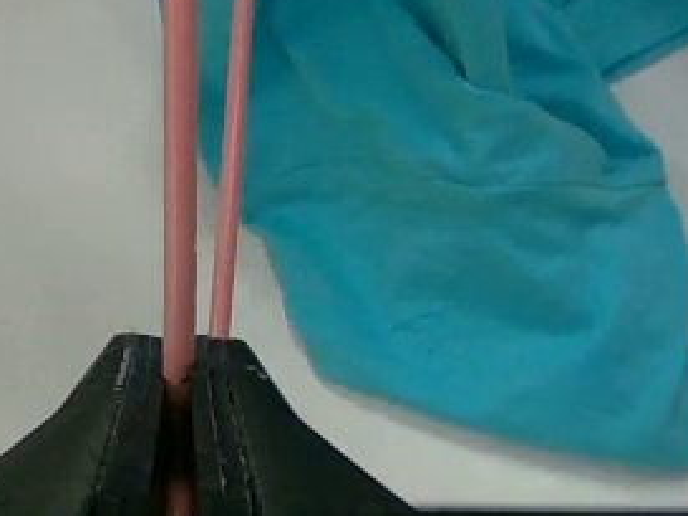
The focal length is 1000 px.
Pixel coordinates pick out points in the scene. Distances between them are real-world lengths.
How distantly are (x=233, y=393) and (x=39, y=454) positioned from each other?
26 mm

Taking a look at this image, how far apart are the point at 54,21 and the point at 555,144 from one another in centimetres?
25.7

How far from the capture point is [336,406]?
1.301 feet

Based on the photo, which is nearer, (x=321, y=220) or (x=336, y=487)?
(x=336, y=487)

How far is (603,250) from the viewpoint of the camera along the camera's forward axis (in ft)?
1.259

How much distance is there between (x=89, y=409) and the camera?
105mm

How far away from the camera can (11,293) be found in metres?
0.426

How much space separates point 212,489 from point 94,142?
1.265ft

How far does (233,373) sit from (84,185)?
1.128 ft

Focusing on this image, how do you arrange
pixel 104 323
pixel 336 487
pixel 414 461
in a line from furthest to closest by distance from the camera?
pixel 104 323
pixel 414 461
pixel 336 487

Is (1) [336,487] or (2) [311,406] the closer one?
(1) [336,487]

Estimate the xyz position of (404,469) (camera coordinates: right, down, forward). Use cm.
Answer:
(2.2, 7.9, 38.6)

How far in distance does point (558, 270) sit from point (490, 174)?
0.145 ft

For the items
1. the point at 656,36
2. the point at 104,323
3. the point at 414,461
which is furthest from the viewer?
the point at 656,36

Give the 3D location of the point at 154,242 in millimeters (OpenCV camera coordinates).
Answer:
(-83, -7, 430)

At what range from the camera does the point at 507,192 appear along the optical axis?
0.376 metres

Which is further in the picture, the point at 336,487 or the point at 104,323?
the point at 104,323

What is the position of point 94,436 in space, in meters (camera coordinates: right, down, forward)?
(-0.025, 0.018, 0.097)

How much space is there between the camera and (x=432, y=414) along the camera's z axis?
393 mm

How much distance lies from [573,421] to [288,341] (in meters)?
0.111

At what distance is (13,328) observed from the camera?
419 millimetres

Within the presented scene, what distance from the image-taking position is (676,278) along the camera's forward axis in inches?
15.26

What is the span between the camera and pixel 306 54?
38.7 cm
